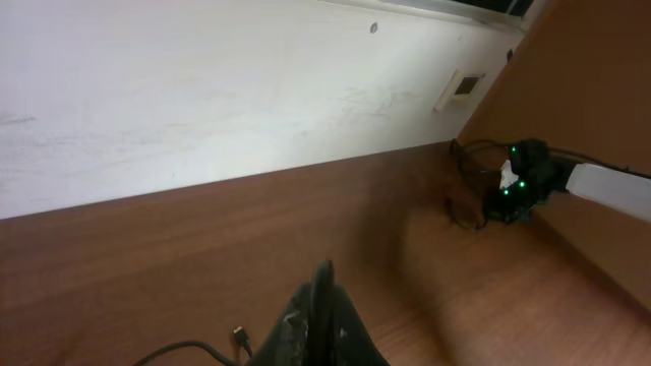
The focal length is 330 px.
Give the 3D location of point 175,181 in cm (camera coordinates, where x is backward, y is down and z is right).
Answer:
(-60.9, -0.4, -27.9)

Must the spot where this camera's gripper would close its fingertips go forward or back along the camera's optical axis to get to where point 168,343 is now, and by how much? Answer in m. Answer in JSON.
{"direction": "forward", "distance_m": 0.341}

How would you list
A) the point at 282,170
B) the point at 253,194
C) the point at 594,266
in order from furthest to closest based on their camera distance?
the point at 594,266 > the point at 282,170 > the point at 253,194

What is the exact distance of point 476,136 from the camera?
1.094m

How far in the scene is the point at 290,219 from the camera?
2.148 feet

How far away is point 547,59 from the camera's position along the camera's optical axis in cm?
88.5

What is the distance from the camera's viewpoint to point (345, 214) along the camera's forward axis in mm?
715

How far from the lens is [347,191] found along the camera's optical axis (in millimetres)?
769

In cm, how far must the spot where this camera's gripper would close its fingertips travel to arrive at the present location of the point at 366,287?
52.9

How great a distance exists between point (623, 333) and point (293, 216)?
2.495 feet

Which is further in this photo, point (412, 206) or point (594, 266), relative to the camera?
point (594, 266)

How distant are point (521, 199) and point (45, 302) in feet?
2.669

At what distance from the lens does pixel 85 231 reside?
510 millimetres

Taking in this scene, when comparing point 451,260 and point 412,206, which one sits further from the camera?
point 412,206

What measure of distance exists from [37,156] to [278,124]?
36.9 centimetres

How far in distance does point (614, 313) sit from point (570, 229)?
231 millimetres

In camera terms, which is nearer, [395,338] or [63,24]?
[63,24]

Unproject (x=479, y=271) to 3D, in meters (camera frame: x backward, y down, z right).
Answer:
(-0.711, 0.191, 0.332)

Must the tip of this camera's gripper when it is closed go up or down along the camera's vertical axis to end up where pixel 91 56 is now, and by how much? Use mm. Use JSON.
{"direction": "up", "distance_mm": 189}

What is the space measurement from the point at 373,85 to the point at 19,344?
0.698 m

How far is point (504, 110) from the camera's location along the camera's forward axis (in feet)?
3.307

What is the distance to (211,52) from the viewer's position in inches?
18.67

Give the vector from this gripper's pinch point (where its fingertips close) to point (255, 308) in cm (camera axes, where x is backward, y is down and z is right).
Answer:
(-41.0, 15.8, -10.7)

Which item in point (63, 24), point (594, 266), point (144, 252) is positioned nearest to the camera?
point (63, 24)

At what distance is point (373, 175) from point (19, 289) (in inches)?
27.03

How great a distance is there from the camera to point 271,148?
2.244 ft

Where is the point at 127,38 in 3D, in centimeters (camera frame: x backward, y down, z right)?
(-40.5, -18.0, -24.6)
